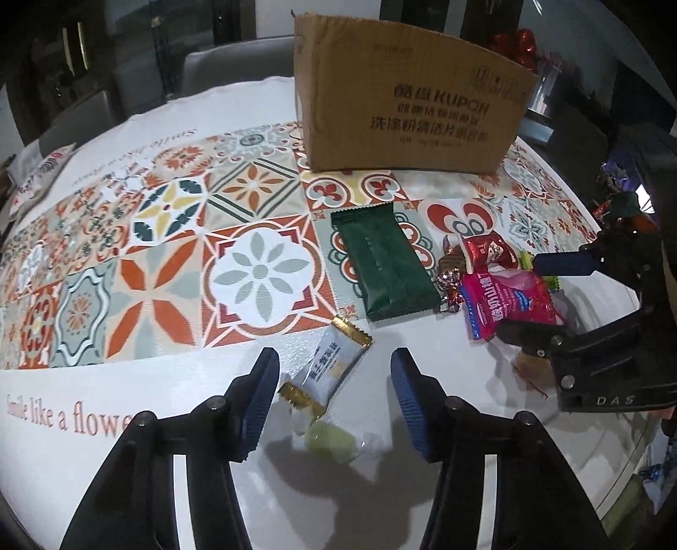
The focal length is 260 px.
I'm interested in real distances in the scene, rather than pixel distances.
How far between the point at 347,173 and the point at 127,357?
0.809 feet

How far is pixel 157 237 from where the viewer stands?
18.7 centimetres

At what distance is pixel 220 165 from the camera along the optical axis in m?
0.241

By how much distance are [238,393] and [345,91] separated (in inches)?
8.18

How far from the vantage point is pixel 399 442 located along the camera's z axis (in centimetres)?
12.4

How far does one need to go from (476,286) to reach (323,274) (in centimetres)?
10.8

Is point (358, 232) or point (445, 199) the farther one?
point (445, 199)

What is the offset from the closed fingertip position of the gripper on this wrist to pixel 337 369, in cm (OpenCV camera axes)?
(0.1, 0.9, 0.5)

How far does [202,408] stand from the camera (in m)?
0.071

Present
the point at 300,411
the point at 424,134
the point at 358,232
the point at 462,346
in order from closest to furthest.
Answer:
the point at 300,411 → the point at 462,346 → the point at 358,232 → the point at 424,134

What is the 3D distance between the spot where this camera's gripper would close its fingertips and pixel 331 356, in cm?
0.8

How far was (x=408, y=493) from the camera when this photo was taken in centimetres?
10.8

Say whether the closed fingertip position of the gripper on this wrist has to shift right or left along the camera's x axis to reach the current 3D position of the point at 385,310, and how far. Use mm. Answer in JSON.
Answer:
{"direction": "right", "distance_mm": 31}

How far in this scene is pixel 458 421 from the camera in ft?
0.219

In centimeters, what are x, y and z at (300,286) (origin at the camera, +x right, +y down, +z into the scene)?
(-2.3, -0.1, 17.1)

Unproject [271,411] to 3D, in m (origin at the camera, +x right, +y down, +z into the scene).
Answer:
(-0.035, 0.069, 0.130)

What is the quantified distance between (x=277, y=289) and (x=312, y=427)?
9.0 centimetres

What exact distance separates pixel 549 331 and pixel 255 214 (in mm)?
221

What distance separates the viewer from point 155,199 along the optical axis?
21.3 cm

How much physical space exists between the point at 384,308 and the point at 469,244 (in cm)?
8.5

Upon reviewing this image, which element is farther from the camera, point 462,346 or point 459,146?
point 459,146

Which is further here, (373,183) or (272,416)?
(373,183)

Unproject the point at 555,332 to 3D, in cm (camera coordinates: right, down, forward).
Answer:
(11.4, 2.3, 9.7)

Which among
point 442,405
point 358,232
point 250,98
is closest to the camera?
point 442,405

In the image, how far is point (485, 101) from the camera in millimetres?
168

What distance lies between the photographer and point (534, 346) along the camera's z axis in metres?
0.107

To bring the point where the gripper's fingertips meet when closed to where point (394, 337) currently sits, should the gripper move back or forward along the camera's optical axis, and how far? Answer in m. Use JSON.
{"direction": "forward", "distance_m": 0.026}
